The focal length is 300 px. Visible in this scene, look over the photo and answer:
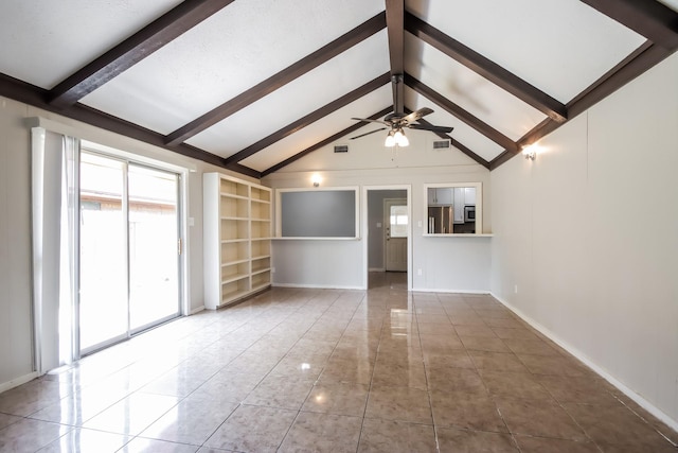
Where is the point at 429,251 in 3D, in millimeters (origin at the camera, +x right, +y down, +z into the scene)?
(1745, 490, 5855)

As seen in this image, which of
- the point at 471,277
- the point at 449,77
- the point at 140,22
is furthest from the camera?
the point at 471,277

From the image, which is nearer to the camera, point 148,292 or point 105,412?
point 105,412

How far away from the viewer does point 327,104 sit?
468cm

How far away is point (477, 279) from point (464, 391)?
3.78m

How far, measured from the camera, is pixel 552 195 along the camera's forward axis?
3.31m

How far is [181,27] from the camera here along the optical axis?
7.59ft

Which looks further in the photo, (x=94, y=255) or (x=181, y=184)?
(x=181, y=184)

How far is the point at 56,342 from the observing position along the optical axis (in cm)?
267

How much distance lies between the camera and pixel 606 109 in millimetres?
2434

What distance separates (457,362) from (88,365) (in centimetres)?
338

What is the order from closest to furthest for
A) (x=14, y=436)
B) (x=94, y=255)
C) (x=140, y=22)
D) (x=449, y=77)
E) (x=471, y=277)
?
(x=14, y=436)
(x=140, y=22)
(x=94, y=255)
(x=449, y=77)
(x=471, y=277)

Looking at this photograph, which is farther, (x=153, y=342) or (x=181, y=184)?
(x=181, y=184)

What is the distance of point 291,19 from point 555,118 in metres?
2.76

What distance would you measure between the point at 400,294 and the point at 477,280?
1.46 meters

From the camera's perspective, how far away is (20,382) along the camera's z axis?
2.42 metres

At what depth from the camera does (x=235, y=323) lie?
13.2ft

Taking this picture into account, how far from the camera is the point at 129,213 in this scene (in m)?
3.53

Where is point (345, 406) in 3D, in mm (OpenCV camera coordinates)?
(48, 1253, 2115)

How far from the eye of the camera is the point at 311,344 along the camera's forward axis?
3266mm

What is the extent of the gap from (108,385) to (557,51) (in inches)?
178

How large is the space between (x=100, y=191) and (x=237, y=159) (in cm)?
234

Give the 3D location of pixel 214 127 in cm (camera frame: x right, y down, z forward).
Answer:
(-172, -136, 419)
